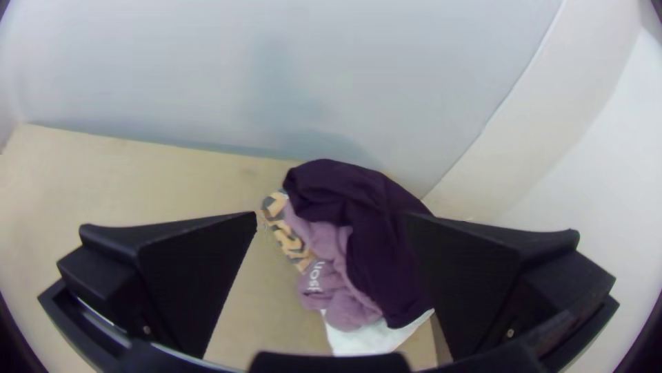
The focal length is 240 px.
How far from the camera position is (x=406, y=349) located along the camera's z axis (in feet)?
0.89

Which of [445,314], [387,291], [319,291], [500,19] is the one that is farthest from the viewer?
[500,19]

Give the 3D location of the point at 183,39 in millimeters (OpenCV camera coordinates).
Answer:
(-246, -196, 299)

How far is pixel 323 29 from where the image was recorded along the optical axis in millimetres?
343

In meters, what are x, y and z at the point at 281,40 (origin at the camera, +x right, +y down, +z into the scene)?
(-0.082, -0.191, 0.344)

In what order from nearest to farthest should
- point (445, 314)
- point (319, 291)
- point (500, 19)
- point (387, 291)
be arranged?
point (445, 314) → point (387, 291) → point (319, 291) → point (500, 19)

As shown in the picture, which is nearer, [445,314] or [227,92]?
[445,314]

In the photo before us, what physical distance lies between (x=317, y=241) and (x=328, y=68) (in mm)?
287

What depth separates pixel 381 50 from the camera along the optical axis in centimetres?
38.5

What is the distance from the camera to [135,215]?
0.28 m

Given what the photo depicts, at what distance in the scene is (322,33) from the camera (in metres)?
0.35

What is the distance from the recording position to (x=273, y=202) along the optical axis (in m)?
0.33

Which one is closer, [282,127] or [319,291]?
[319,291]

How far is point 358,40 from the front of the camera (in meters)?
0.36

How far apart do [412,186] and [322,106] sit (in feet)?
1.47

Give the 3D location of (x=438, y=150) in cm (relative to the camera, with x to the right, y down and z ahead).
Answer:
(30.5, -2.3, 62.6)

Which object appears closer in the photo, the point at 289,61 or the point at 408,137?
the point at 289,61

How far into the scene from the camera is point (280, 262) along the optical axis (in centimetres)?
32.8

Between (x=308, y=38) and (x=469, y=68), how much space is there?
13.79 inches

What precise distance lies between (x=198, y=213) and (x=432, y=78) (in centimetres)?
50.6

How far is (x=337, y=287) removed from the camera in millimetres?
257

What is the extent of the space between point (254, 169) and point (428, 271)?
0.39 m

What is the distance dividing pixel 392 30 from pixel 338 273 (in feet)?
1.26
